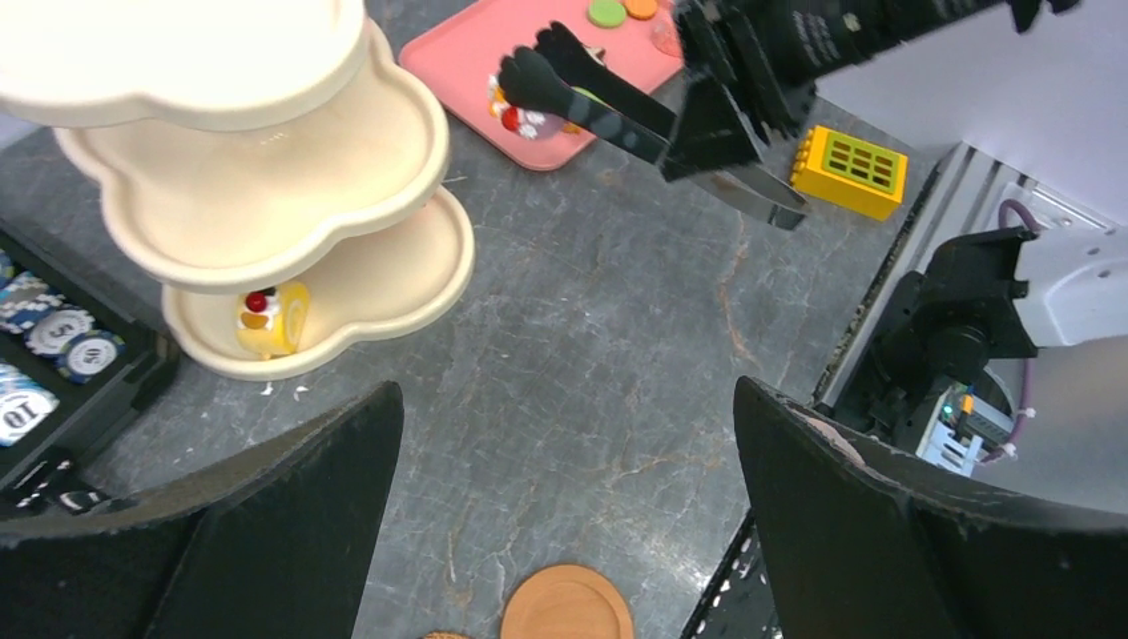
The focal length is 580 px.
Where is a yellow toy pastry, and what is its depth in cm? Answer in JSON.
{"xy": [272, 312], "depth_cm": 41.2}
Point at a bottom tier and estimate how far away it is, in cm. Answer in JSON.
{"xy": [389, 278], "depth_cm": 48.4}
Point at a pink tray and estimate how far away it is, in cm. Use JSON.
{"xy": [452, 56], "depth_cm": 60.9}
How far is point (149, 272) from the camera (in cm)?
32.9
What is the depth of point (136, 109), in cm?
25.1
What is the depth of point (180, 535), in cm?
6.5
